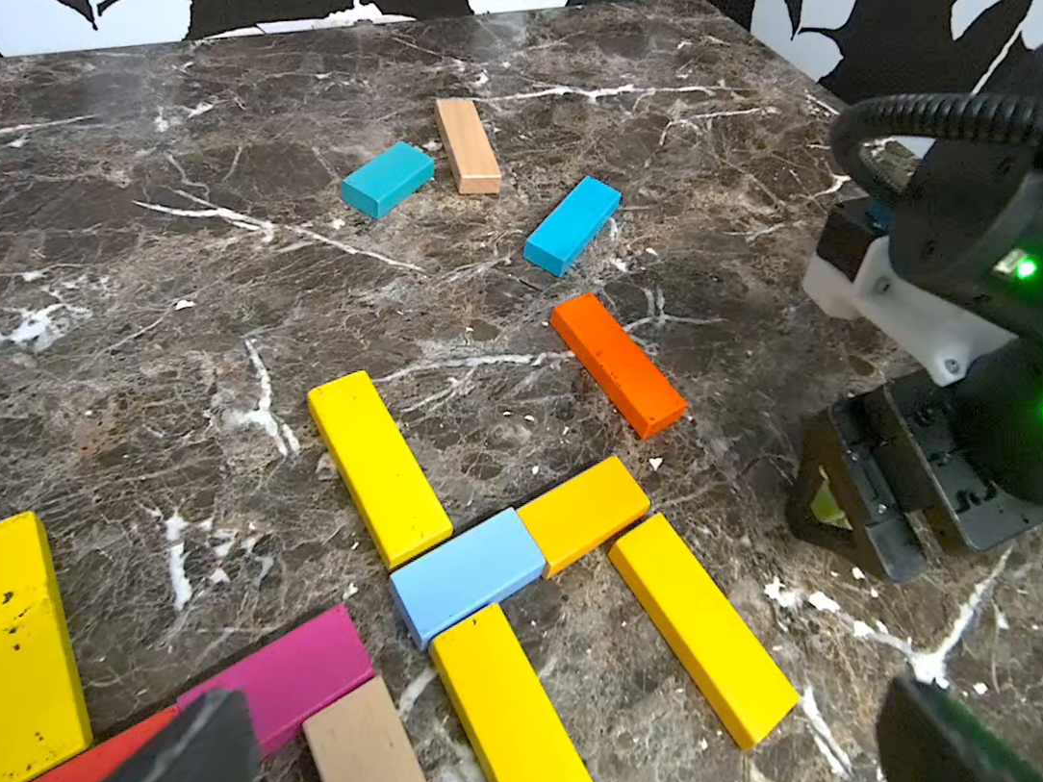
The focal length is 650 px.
The length of the light blue bar seen at [469, 574] is about 2.4 inches.
The longest measurement of the amber bar seen at [584, 513] is around 2.2 inches.
Of the pink bar seen at [290, 675] and the light blue bar seen at [469, 574], the one nearer the lens is the pink bar.
When the yellow bar seen at [10, 654] and the yellow leg seen at [704, 628] are compared by distance to the camera, the closer is the yellow bar.
